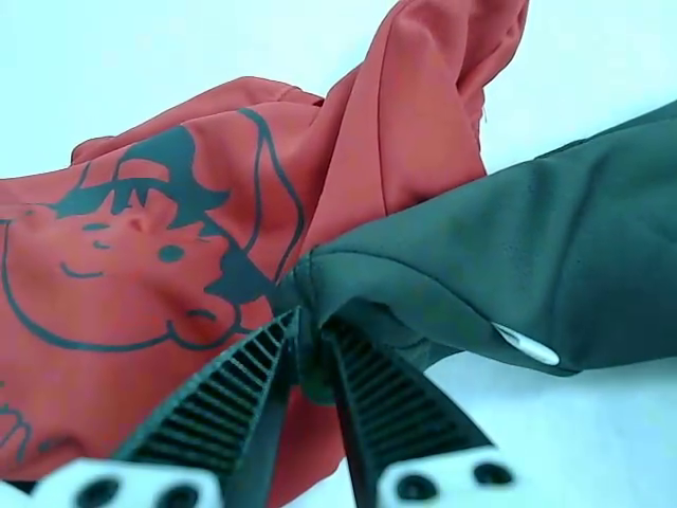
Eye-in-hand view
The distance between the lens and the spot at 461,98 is 17.8 cm.
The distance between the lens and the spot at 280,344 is 11.7 cm.
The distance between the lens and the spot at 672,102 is 18.1 cm.
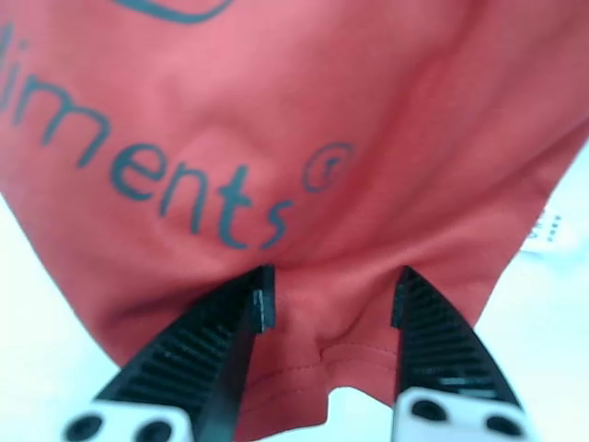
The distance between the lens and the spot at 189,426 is 7.3 cm.
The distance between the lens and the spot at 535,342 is 13.2 cm.
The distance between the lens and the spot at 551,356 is 13.2 cm.
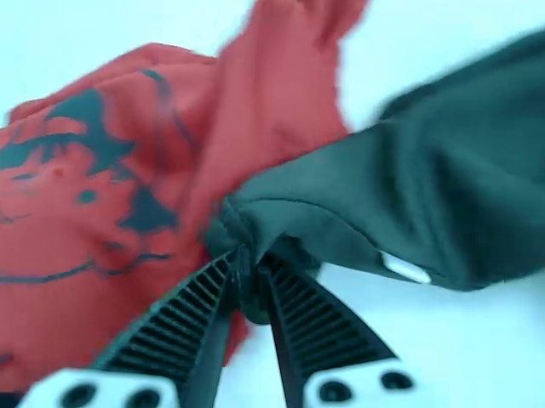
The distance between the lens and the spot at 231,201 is 15.1 cm.
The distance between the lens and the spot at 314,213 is 14.7 cm.
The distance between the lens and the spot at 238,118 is 16.5 cm.
